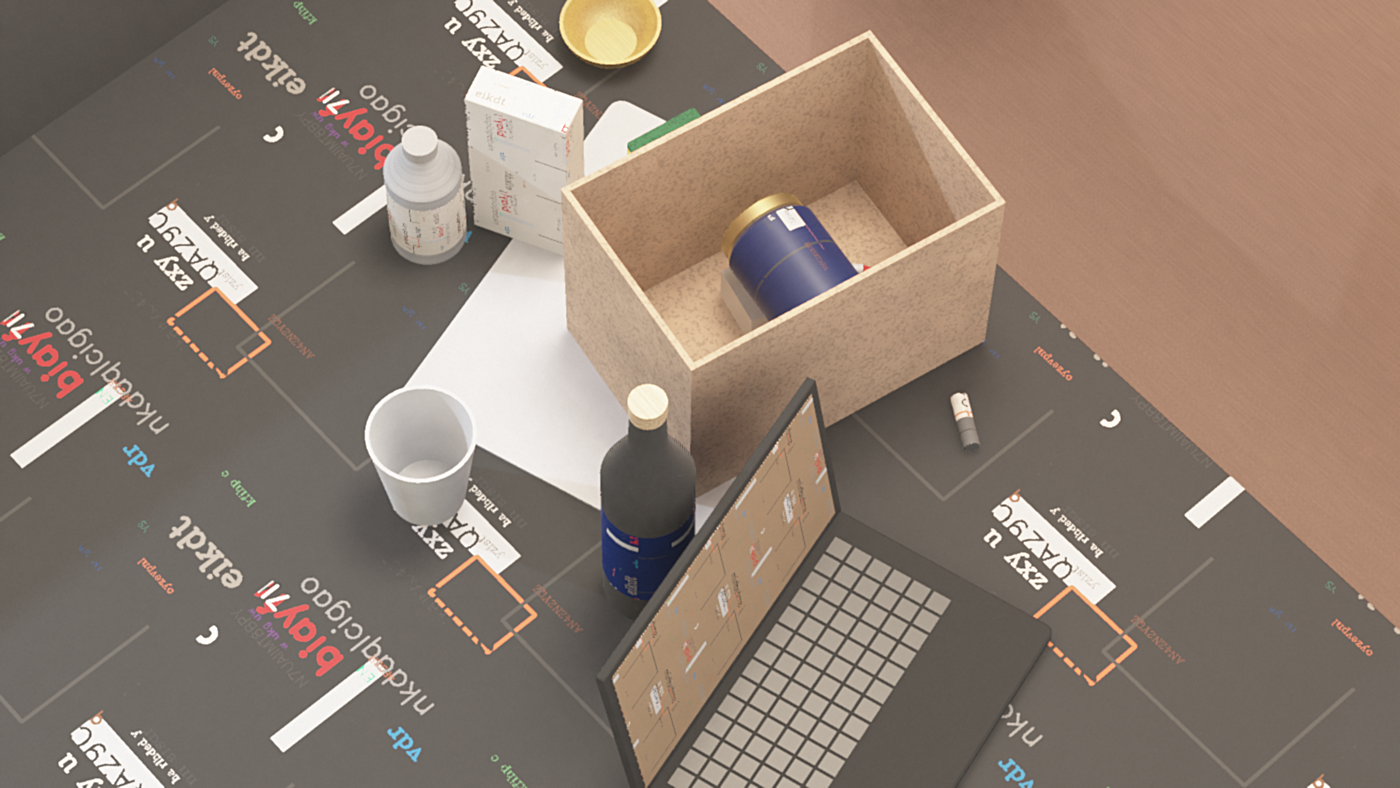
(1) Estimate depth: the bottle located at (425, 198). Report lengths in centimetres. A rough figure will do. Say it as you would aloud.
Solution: Three hundred eleven centimetres.
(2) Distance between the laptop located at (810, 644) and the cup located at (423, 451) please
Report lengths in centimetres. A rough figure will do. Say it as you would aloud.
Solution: Thirty-seven centimetres.
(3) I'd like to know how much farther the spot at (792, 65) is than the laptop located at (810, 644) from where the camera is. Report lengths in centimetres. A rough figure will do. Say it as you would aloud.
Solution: Ninety-seven centimetres.
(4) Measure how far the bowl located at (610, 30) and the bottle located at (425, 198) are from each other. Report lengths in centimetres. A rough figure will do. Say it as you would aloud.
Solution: Thirty-one centimetres.
